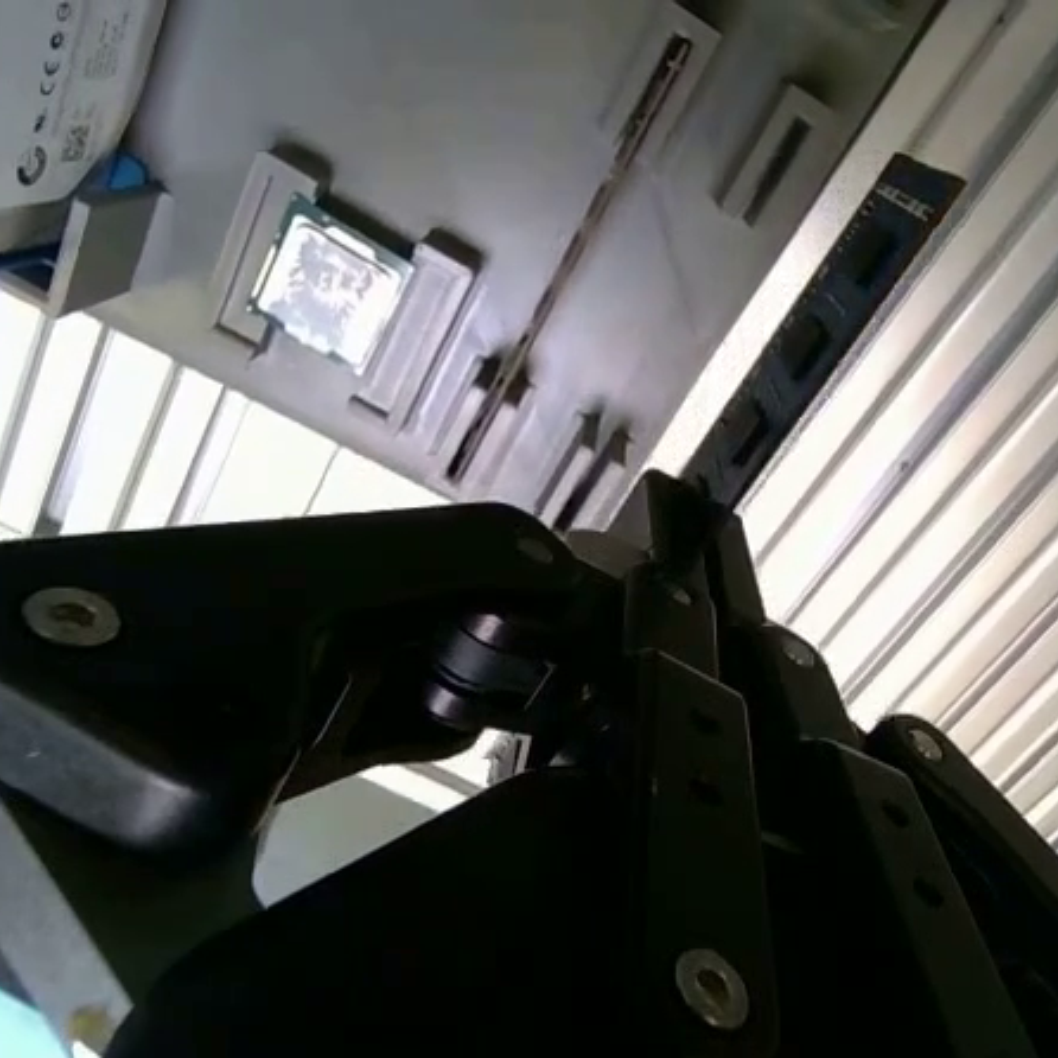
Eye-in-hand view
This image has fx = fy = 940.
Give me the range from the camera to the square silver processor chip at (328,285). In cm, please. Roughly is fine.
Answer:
26 cm
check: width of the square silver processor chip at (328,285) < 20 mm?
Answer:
no
